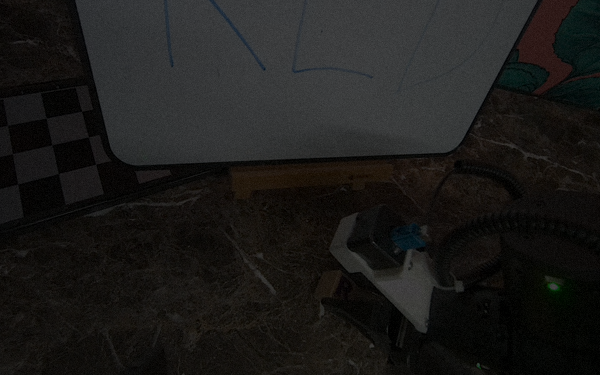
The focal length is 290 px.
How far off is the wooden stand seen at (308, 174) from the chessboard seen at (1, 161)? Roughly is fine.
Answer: 289 millimeters.
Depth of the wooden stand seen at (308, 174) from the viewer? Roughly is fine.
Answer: 314 millimeters.
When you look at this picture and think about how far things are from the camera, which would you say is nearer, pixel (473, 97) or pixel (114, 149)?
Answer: Pixel (114, 149).
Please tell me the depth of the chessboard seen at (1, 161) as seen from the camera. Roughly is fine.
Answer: 258 millimeters.
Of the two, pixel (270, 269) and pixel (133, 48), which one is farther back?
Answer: Pixel (270, 269).
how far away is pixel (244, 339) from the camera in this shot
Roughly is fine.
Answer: 282 millimeters.
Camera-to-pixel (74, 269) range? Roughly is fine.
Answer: 264 millimeters.
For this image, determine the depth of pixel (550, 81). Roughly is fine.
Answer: 652 millimeters.
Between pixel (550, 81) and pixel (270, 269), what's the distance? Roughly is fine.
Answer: 723 millimeters.
